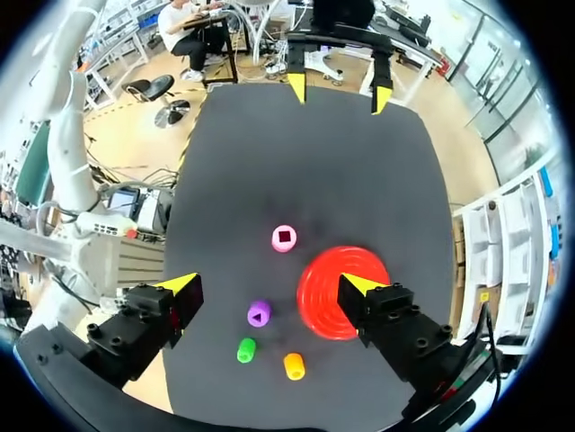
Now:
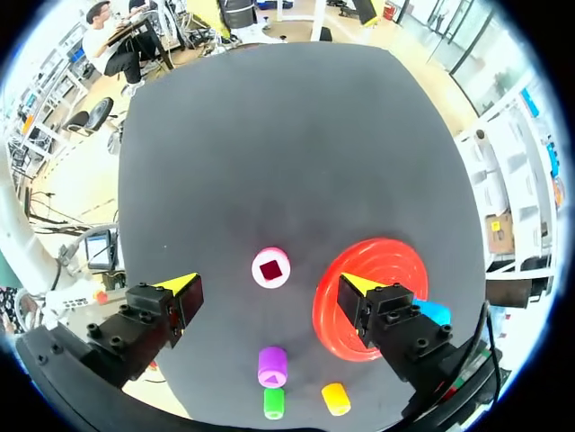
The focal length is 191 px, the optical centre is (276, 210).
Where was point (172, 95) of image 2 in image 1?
[245, 104]
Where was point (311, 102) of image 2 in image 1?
[342, 143]
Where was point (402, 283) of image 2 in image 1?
hidden
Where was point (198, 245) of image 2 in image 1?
[238, 213]
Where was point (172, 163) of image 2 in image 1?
[235, 154]
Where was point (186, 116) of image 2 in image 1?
[253, 125]
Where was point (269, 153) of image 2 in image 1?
[303, 170]
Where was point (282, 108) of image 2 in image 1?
[321, 142]
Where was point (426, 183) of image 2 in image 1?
[409, 223]
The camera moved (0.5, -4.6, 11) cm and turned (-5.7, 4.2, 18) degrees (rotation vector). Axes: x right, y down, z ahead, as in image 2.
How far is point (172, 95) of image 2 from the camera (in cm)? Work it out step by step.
Match in image 1: (245, 104)
Lens distortion: too large to triangulate
Depth ≈ 26.9 cm
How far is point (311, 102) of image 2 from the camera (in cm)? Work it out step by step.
Match in image 1: (342, 143)
Lens distortion: too large to triangulate
Depth ≈ 25.9 cm
